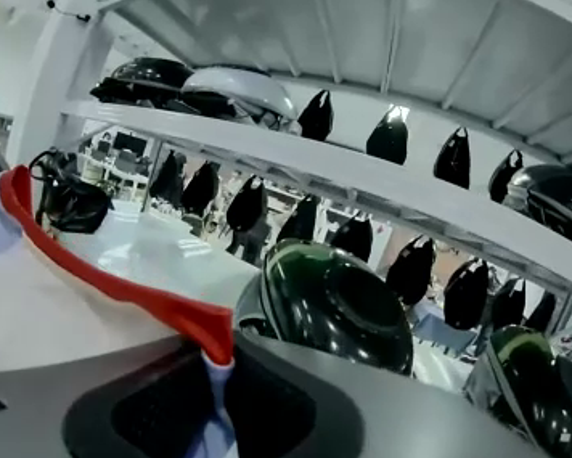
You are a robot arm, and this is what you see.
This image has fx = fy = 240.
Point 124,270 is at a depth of 22.5 in.
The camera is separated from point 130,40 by 94.1 in.
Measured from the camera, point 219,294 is 27.0 in away.
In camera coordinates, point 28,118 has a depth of 19.6 in.
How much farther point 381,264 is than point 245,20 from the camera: 171.0 in.
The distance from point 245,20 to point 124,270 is 34.0 in.
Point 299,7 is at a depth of 20.4 in.
